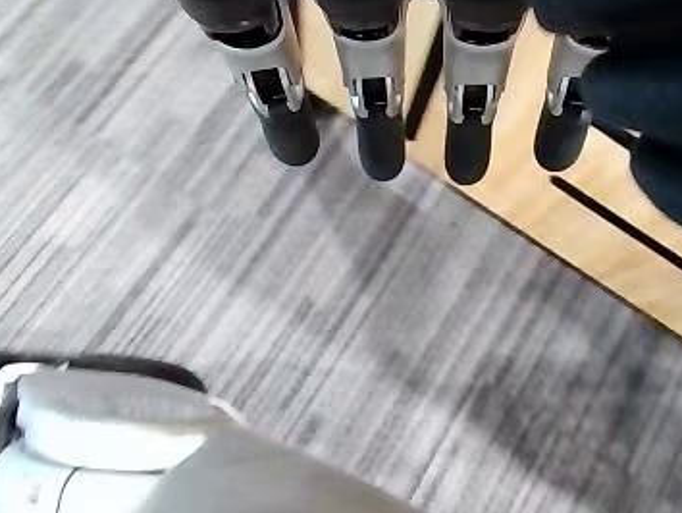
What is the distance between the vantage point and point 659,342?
20.00 inches

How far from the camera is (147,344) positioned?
0.52 m

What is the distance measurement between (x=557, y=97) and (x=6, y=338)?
506mm

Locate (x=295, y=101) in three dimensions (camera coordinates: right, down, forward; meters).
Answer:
(-0.010, -0.039, 0.157)

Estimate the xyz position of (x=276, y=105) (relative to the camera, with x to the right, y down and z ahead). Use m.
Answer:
(-0.015, -0.037, 0.155)

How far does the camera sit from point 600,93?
2.05 inches

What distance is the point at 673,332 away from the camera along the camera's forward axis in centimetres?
50.8

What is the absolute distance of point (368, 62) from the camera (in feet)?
0.50

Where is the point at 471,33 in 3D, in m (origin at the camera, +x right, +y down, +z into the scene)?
(0.031, -0.052, 0.141)

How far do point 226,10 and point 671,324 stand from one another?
0.50m

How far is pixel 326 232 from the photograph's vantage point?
0.55 meters

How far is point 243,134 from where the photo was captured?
575mm

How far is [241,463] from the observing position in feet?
0.72

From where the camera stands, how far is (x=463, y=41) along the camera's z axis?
150mm
